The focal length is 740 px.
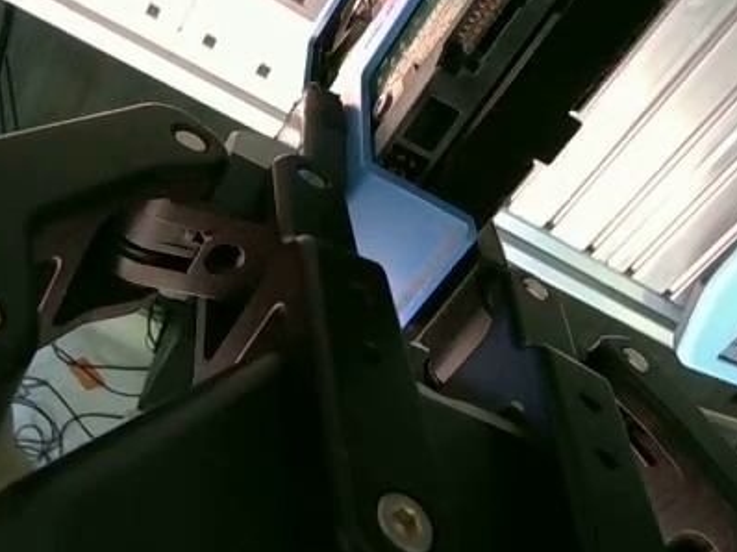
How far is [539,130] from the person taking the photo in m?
0.125

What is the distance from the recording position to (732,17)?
45.7 centimetres

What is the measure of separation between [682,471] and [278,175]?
2.91 inches

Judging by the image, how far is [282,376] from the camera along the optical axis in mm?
84

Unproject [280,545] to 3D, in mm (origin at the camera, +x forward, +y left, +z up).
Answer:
(67, 8, -24)

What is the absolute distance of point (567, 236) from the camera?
1.818ft

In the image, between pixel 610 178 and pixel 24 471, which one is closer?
pixel 24 471

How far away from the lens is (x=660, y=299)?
0.590 meters

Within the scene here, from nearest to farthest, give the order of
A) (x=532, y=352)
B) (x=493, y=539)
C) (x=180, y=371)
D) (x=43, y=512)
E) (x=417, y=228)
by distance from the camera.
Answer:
(x=43, y=512), (x=493, y=539), (x=532, y=352), (x=417, y=228), (x=180, y=371)

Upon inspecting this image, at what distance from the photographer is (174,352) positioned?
124.9 cm

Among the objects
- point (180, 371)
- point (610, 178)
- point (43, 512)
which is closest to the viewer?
point (43, 512)

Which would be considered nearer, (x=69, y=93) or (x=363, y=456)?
(x=363, y=456)

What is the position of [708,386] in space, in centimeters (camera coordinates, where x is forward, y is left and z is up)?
(169.4, -75.9, -24.5)

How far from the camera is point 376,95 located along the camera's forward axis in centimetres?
14.6

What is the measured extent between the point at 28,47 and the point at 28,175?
4.498ft

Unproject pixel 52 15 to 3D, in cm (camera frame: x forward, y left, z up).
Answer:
(45.0, 20.3, 16.7)

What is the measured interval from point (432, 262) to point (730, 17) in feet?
1.370

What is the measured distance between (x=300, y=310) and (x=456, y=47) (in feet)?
0.191

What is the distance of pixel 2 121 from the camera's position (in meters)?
1.229

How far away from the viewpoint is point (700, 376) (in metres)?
1.682

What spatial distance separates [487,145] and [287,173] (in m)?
0.037

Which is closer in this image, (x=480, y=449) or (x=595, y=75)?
(x=480, y=449)
